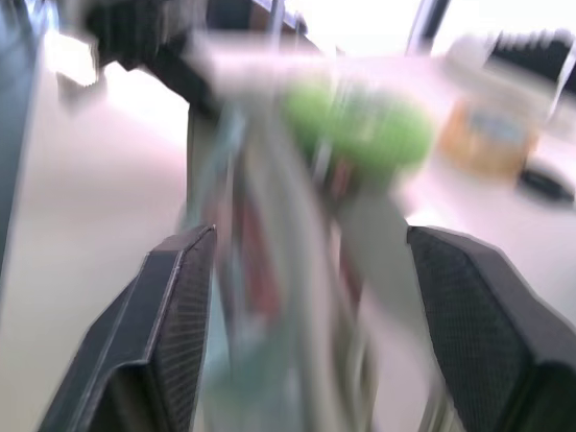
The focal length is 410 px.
i need the depth for the surface at (521, 305)
(Unit: m)
0.065 meters

How far does the camera sit from the surface at (16, 219)? (Unit: m)
0.342 meters

What is the depth value of the surface at (494, 332)? (Unit: m)
0.066 meters

Taking depth into account, what's the distance between the surface at (497, 283) and the surface at (16, 219)? (Unit: m)
0.383 meters

